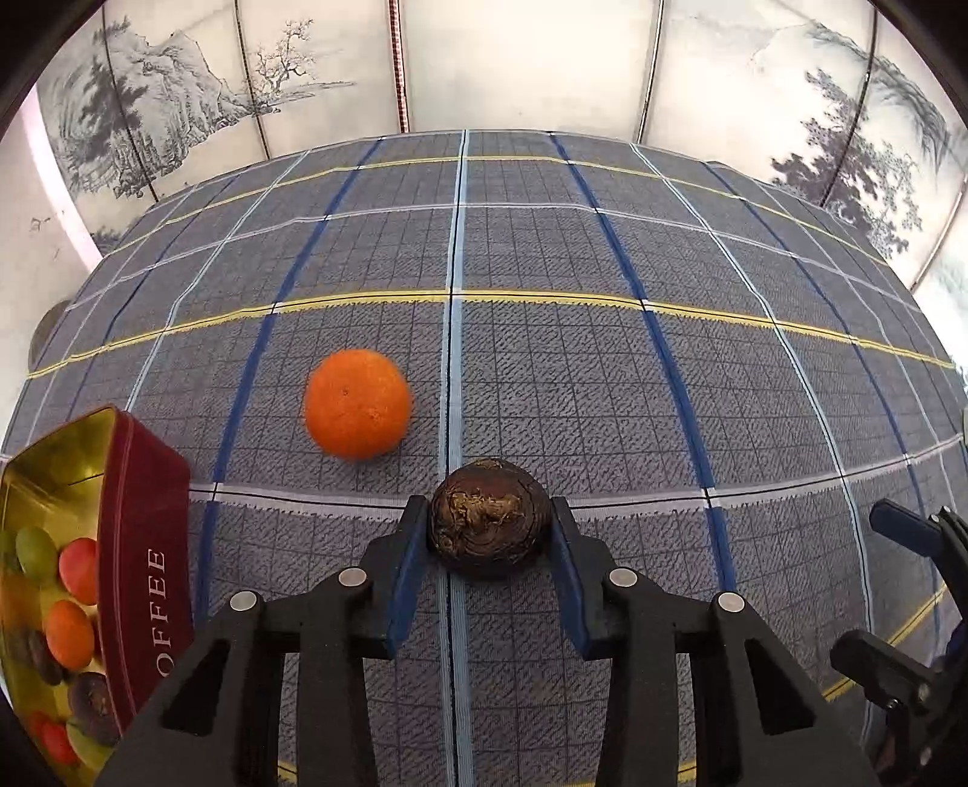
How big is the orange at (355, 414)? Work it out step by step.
True size ~ 3.9 cm
Edge pixels: (344, 459), (371, 351)
Size in pixels = sqrt((371 - 344)**2 + (459 - 351)**2) = 111 px
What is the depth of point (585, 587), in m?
0.08
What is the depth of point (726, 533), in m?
0.12
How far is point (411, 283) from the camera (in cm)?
19.2
